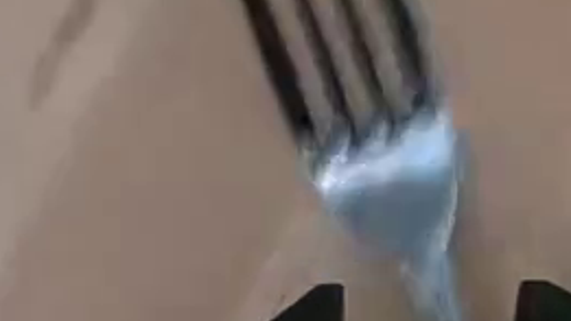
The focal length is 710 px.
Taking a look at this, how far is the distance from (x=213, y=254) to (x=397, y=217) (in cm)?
3.3

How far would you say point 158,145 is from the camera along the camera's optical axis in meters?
0.131

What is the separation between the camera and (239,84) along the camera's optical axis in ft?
0.425

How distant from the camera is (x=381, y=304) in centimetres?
11.9

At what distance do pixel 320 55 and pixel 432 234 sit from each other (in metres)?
0.037

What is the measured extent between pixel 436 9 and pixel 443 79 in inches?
0.50

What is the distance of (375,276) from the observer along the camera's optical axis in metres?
0.120

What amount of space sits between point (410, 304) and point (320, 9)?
55 mm

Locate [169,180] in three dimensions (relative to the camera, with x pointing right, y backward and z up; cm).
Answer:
(-2.0, -12.9, -0.4)

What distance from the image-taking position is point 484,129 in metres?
0.120

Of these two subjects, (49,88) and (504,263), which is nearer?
(504,263)

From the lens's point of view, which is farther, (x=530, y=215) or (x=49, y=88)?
(x=49, y=88)

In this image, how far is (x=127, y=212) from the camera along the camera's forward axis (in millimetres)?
130

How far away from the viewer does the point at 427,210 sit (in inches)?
4.69

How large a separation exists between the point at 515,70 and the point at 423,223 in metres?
0.031

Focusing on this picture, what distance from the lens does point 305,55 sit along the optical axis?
128 mm

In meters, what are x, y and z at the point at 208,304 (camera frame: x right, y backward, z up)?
(-0.013, -0.125, -0.025)

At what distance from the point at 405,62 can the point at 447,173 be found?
0.021m

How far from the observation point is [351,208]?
122 mm

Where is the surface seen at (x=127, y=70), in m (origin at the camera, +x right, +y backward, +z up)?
(-0.028, -0.134, 0.016)
